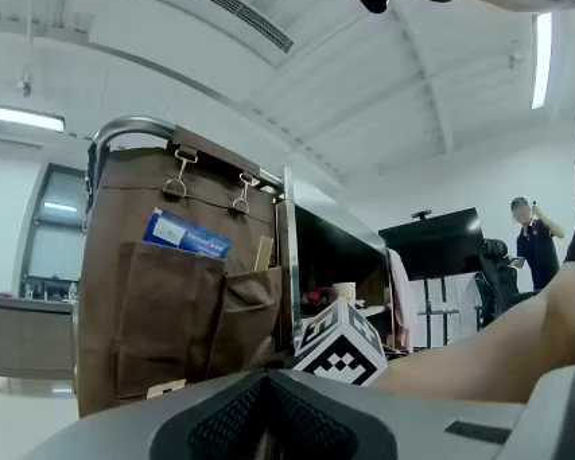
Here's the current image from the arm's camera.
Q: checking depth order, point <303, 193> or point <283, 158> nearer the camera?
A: Point <303, 193>, by the look of it.
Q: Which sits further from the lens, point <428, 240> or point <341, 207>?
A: The farther one is point <428, 240>.
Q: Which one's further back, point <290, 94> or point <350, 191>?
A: My answer is point <350, 191>.
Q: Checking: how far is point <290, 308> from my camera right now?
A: Looks like 1.0 feet.
